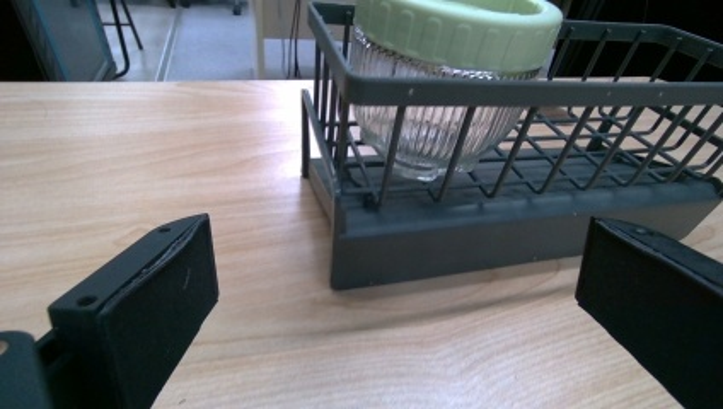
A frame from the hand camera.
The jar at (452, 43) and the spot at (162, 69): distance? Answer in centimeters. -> About 205.8 centimeters apart.
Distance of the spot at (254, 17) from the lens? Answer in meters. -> 1.340 meters from the camera.
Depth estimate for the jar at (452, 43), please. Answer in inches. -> About 4.8 inches from the camera.
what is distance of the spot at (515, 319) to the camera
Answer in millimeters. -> I'd estimate 177 millimeters.
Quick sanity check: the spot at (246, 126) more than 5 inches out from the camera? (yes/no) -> Yes
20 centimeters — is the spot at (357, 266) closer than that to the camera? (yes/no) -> Yes
